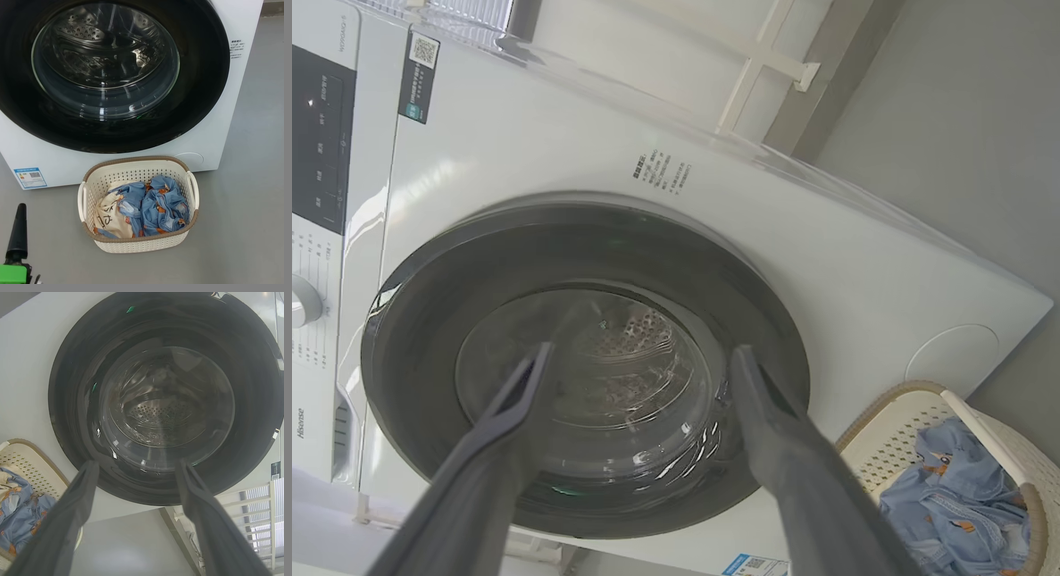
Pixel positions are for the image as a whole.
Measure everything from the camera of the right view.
How far is it from the round white knob located at (293, 301) over to point (559, 29)? No need to be exact. Best guess: 1045 millimeters.
Guess how far the round white knob located at (293, 301) is from the lens. No need to be exact. I'd estimate 416 millimeters.
Which one is less deep in the scene, point (559, 29) or point (1006, 166)? Point (1006, 166).
how far away is point (612, 106) from the camera in this shot
No need to be exact. Point (612, 106) sits about 378 millimeters away.
which one is more distant point (711, 106) or point (388, 207) My answer is point (711, 106).
